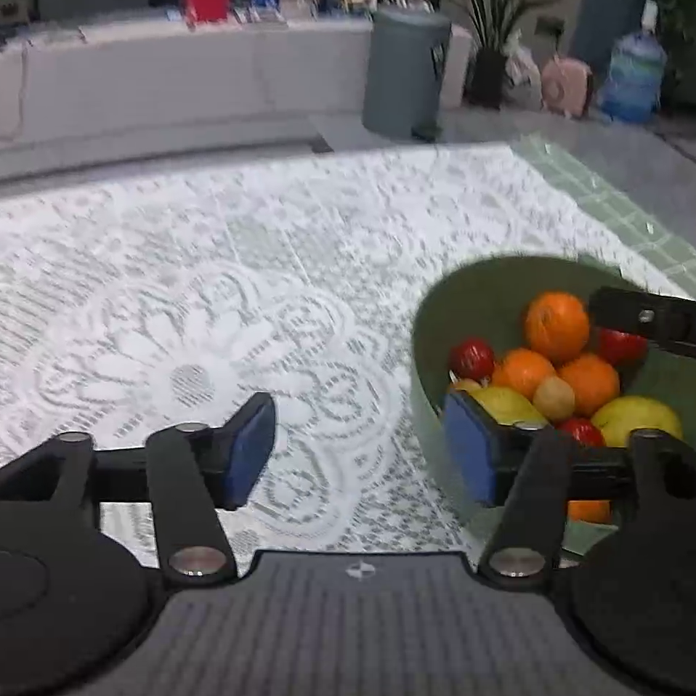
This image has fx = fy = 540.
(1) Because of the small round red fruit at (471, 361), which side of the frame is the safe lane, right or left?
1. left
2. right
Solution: 1. left
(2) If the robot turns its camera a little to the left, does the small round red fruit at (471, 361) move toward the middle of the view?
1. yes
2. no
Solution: 2. no
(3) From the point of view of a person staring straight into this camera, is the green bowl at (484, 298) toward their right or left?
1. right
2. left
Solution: 2. left
